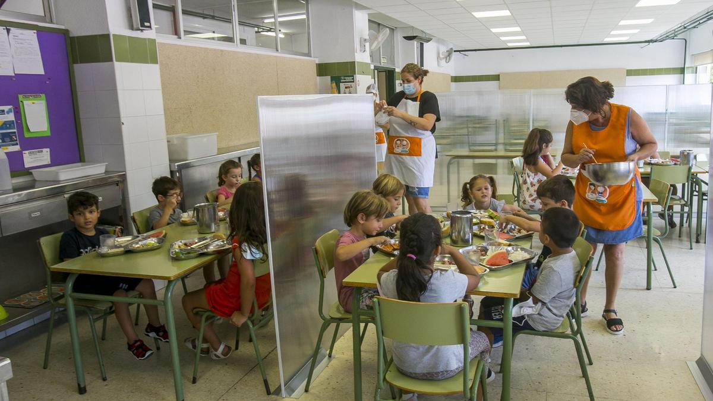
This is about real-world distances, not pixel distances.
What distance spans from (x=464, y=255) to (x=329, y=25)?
5.97 metres

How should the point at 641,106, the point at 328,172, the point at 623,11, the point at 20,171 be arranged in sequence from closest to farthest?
1. the point at 328,172
2. the point at 20,171
3. the point at 641,106
4. the point at 623,11

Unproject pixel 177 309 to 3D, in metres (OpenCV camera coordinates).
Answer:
(-1.25, 0.76, 3.80)

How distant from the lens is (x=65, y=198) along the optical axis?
358 centimetres

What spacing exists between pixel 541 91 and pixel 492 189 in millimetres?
3168

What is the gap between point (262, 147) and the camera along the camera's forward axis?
242cm

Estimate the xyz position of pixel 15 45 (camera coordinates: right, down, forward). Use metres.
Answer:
(-2.28, -1.04, 3.65)

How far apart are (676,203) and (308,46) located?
16.7ft

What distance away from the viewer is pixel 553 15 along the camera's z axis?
8.88 meters

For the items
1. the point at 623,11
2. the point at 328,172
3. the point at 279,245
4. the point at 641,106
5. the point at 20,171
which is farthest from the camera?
the point at 623,11

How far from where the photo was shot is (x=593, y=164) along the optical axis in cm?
293

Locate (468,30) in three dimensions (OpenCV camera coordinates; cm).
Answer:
(219, -333, 1067)

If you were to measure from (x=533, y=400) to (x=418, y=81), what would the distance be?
2.34m

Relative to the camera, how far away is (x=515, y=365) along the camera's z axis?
9.38 feet

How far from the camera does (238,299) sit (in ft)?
8.88

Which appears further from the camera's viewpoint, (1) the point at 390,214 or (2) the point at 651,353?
(1) the point at 390,214

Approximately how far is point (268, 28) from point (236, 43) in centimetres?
89

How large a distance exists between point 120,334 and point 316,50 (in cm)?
538

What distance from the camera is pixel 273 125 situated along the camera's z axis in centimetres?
250

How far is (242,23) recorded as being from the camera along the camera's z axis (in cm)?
641

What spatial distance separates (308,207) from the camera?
9.64 ft

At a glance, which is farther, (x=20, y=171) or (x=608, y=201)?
(x=20, y=171)

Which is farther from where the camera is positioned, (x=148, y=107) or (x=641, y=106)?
(x=641, y=106)
